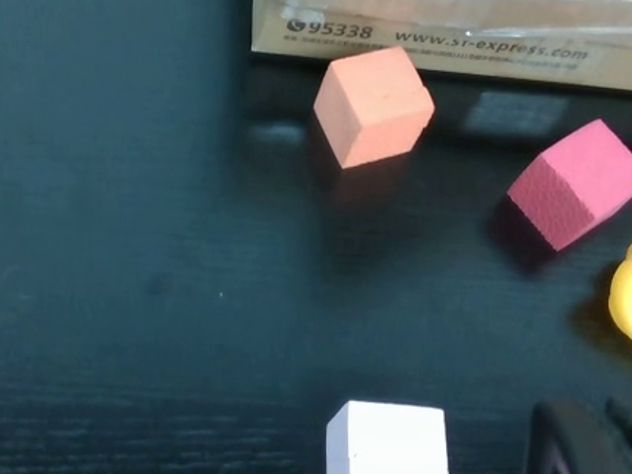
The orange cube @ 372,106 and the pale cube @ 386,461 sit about 15.1 cm from each other.
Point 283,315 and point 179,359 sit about 4.7 cm from each other.
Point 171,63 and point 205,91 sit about 2.1 cm from each other.
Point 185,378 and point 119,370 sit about 2.5 cm from each other.
